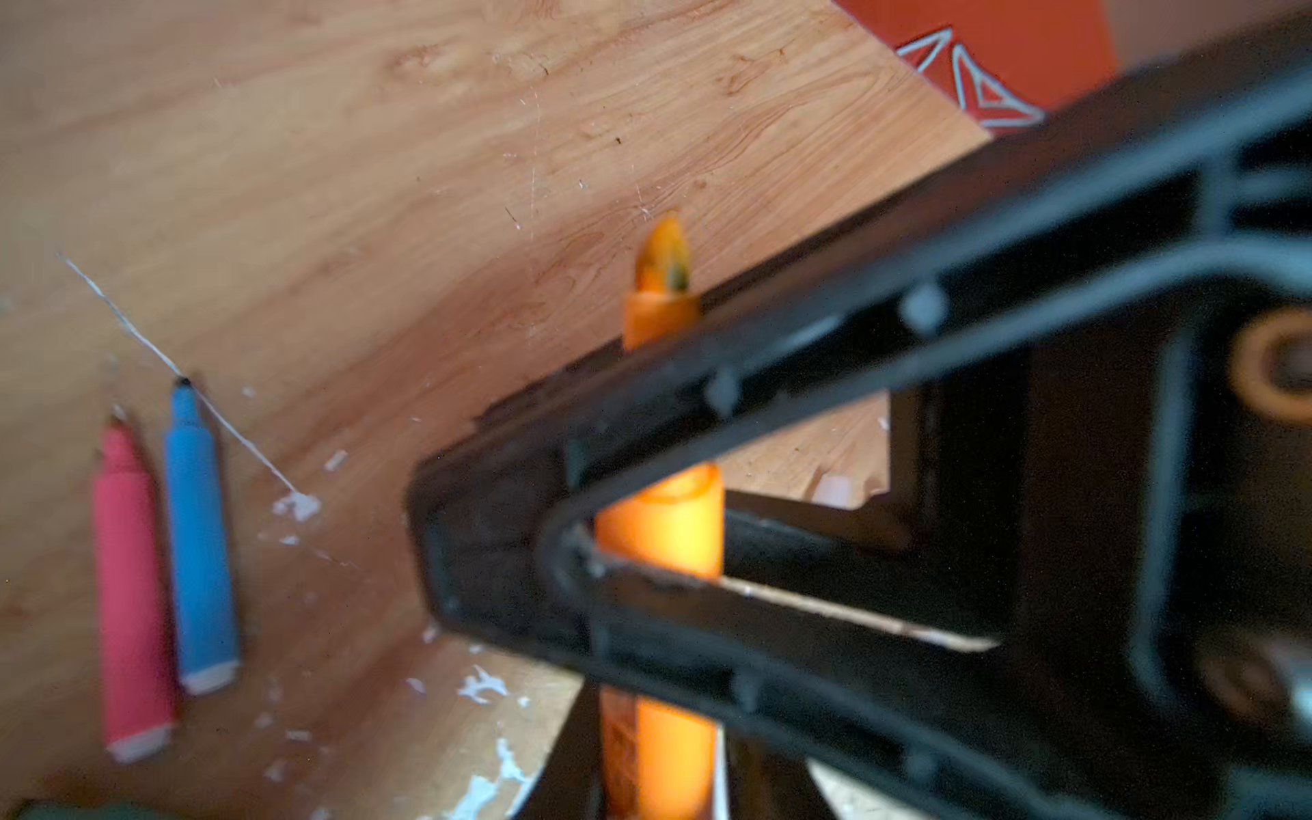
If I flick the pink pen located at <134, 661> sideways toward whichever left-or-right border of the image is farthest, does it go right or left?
Right
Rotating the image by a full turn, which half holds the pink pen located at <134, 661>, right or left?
Left
